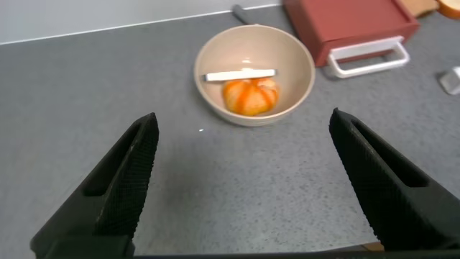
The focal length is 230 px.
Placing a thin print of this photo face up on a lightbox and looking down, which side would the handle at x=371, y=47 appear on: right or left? Right
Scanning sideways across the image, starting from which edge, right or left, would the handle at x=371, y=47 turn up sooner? Right
